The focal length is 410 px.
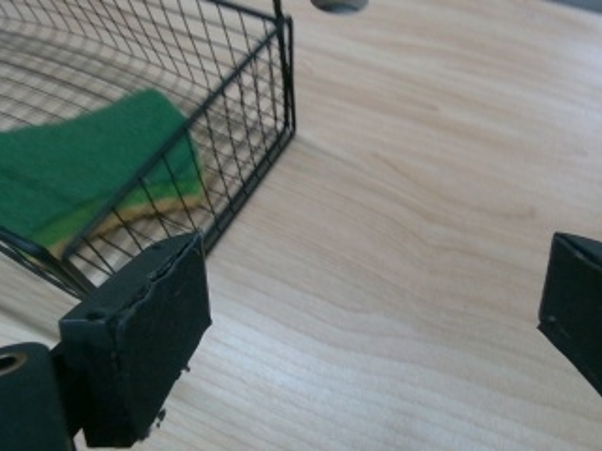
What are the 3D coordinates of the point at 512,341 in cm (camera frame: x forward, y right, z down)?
(17.9, 9.8, 5.3)

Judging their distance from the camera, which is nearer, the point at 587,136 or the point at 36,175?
the point at 36,175

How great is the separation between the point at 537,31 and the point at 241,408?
35.0 centimetres

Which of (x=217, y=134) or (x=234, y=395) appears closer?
(x=234, y=395)

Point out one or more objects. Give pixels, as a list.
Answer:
- yellow edge underneath (179, 202)

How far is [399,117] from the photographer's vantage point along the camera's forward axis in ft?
0.86

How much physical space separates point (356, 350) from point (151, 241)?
11.4cm

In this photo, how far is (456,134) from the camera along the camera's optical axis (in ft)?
0.83

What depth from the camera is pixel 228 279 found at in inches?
7.94

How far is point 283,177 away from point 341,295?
0.259 feet

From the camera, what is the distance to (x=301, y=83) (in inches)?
11.04

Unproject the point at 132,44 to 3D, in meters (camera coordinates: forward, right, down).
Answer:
(0.304, -0.120, -0.130)

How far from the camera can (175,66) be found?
29.0 centimetres

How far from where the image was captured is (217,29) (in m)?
0.32

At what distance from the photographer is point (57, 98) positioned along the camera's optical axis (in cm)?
27.3

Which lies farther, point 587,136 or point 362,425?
point 587,136

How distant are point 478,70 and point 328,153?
0.14 meters

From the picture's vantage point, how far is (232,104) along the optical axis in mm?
270
